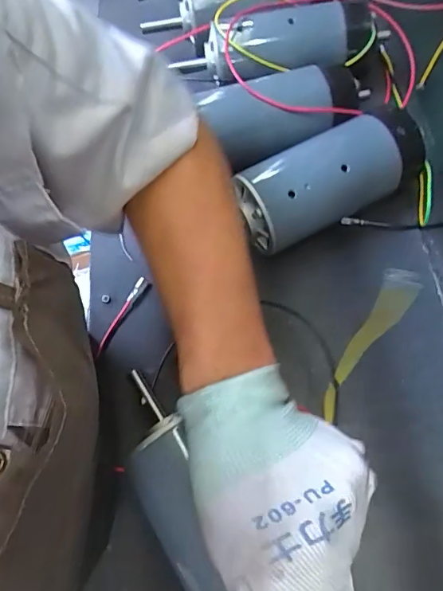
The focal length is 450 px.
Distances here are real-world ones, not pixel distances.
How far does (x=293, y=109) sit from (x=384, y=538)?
34.1 cm

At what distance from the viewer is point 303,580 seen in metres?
0.19

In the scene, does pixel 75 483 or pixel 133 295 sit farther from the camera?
pixel 133 295

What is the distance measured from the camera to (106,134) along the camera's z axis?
0.23 meters

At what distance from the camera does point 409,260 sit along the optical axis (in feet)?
1.29

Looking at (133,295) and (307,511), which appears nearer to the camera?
(307,511)

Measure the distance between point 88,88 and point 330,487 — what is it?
0.22m

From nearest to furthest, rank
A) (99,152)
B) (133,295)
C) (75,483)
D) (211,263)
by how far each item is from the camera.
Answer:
(75,483), (99,152), (211,263), (133,295)

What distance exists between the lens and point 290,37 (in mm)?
444

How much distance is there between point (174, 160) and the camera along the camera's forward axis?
27.0 centimetres

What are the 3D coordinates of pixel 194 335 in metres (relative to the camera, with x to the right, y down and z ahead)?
(-0.015, 0.023, 0.253)

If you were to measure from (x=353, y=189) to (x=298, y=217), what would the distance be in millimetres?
52

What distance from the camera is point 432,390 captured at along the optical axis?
1.136ft

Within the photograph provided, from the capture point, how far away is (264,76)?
0.41m

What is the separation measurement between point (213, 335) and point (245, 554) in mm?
108

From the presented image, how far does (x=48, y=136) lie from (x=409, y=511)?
32.0cm

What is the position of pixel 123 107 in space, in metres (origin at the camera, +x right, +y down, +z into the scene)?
(-0.051, -0.097, 0.235)

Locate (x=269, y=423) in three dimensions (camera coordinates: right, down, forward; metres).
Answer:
(0.025, 0.066, 0.235)

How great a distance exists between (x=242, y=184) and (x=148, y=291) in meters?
0.12

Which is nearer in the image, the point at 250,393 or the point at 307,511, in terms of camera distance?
the point at 307,511

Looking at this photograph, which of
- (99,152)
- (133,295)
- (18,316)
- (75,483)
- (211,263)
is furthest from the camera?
(133,295)

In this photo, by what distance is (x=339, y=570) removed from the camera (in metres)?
0.20

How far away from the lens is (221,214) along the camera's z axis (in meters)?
0.29
